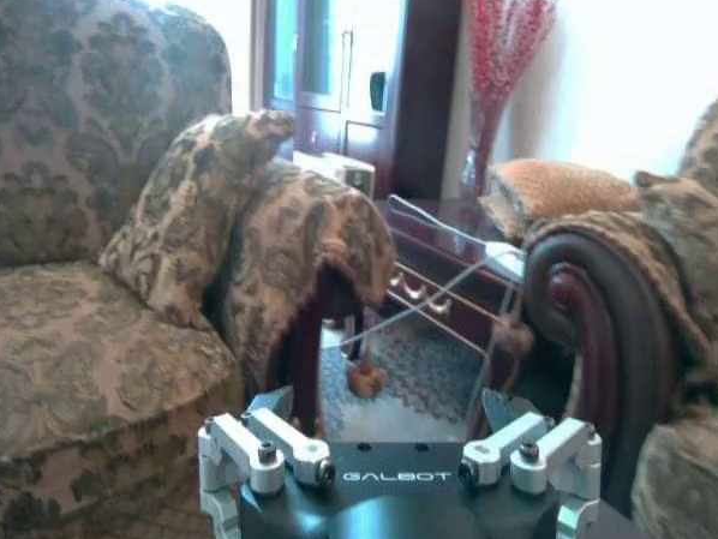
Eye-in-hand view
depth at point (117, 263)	0.891 meters.
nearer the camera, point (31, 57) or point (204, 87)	Point (31, 57).
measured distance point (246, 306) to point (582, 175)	1.198 meters.
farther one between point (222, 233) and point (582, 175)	Point (582, 175).
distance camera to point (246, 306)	0.761 meters.
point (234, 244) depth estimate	0.824 meters.
